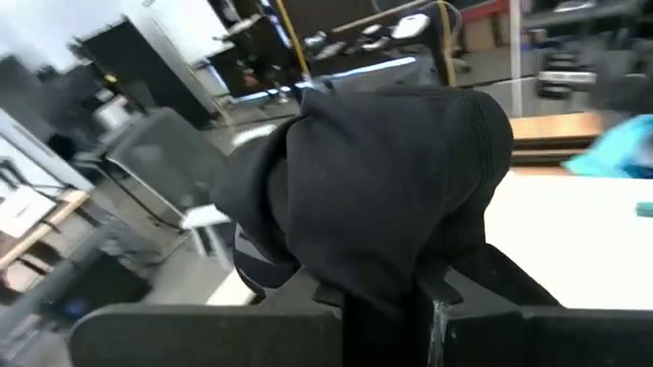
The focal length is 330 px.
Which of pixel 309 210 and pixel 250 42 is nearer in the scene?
pixel 309 210

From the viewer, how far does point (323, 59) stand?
238.3 cm

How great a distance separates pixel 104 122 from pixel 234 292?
2733mm

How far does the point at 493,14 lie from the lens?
9.082ft

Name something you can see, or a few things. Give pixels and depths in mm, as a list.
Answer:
- black garment (380,275): 76 mm

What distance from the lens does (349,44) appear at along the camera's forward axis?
7.580 ft

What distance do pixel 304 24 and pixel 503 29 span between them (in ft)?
6.006

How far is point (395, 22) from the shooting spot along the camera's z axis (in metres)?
2.197

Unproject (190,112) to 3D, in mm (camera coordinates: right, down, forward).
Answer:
(-1747, -929, 4132)

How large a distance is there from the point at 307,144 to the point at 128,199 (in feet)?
13.100

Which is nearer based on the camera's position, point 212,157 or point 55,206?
point 212,157

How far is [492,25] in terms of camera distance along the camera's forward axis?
9.275ft

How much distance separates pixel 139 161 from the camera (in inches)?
56.94

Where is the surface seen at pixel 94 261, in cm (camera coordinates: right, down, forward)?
(-167.9, 53.6, 233.5)

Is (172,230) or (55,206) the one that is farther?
(172,230)

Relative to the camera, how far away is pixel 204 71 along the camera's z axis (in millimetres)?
3929

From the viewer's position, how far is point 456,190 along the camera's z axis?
8.8 cm

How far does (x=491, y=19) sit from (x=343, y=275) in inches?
133.03
